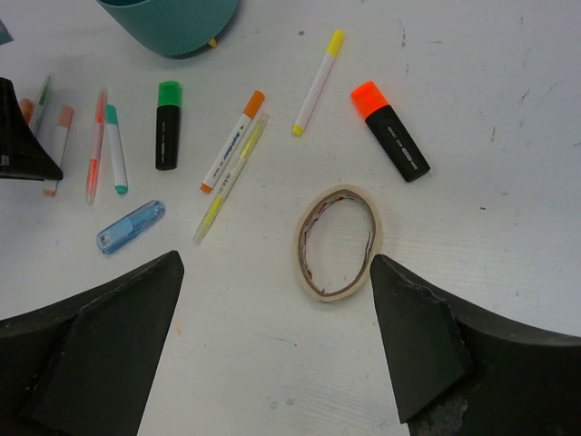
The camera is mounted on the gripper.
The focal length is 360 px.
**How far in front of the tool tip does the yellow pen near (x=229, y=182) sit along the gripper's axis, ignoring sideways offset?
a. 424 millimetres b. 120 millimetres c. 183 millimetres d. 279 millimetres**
c. 183 millimetres

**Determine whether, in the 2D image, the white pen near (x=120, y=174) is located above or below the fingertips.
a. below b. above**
b. above

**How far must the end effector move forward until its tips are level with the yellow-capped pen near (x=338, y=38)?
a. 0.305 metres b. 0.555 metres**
a. 0.305 metres

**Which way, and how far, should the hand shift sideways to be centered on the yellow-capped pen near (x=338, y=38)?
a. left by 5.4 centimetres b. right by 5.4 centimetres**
b. right by 5.4 centimetres

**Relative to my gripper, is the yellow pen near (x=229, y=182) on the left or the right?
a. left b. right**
a. left

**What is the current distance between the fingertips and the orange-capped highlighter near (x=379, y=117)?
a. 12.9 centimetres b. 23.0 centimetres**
b. 23.0 centimetres

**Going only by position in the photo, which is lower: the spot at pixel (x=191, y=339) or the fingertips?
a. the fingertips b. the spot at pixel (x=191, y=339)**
b. the spot at pixel (x=191, y=339)

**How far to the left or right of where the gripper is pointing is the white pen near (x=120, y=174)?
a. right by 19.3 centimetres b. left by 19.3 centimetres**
b. left by 19.3 centimetres

